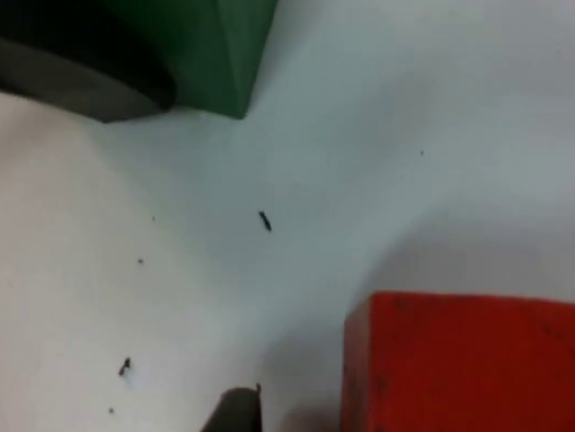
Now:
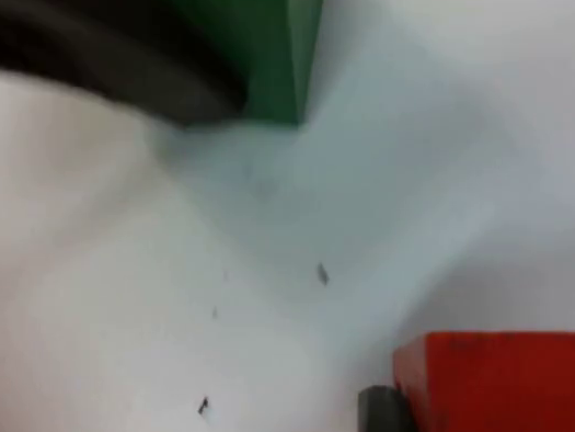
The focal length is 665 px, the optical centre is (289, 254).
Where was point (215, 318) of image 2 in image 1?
[143, 270]
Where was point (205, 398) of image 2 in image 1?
[127, 359]
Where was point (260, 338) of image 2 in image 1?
[194, 294]
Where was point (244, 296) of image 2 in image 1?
[178, 246]
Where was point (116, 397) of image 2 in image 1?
[23, 356]
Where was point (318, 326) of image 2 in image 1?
[261, 283]
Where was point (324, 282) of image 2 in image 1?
[271, 234]
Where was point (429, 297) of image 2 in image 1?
[388, 256]
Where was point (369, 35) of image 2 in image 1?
out of view
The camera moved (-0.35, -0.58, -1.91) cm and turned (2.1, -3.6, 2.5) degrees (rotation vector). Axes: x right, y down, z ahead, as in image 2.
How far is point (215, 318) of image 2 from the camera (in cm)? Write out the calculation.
Match in image 1: (143, 270)
Lens distortion: small
With the camera's turn undone = (143, 270) rotated by (-2.1, 3.6, -2.5) degrees = (187, 299)
Disparity in x = 187 - 215 = -28 px
Pixels from centre = 187 - 289 = -102 px
Depth = (focal length * move right - pixels from centre * move ahead) / disparity = (665 * (-0.35) - (-102) * (-1.91)) / (-28) = (-232.75 - 194.82) / (-28) = -427.57 / (-28) = 15.3 cm
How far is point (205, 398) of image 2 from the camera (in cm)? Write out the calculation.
Match in image 1: (127, 359)
Lens distortion: small
With the camera's turn undone = (127, 359) rotated by (-2.1, 3.6, -2.5) degrees = (175, 389)
Disparity in x = 175 - 205 = -30 px
Pixels from centre = 175 - 289 = -114 px
Depth = (focal length * move right - pixels from centre * move ahead) / disparity = (665 * (-0.35) - (-114) * (-1.91)) / (-30) = (-232.75 - 217.74) / (-30) = -450.49 / (-30) = 15.0 cm
